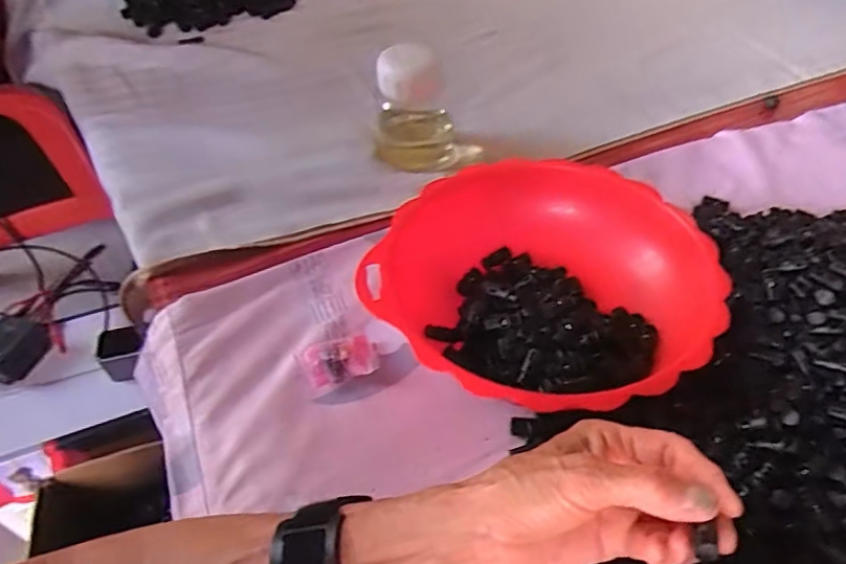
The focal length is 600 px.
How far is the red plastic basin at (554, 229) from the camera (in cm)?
45.5
